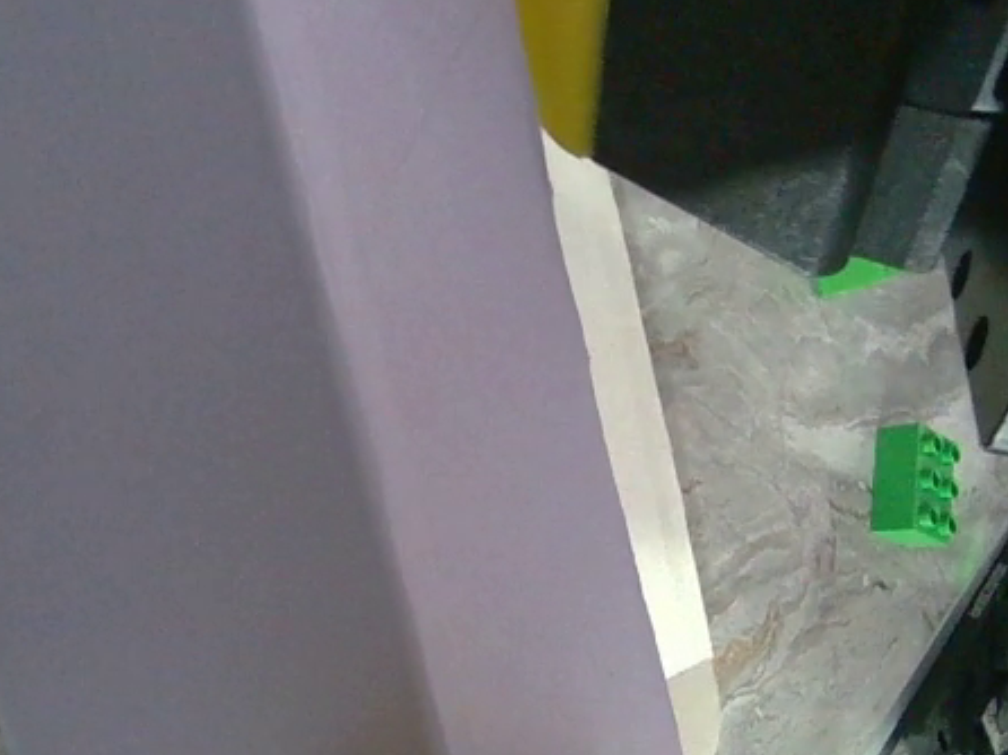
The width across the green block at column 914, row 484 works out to 39 millimeters.
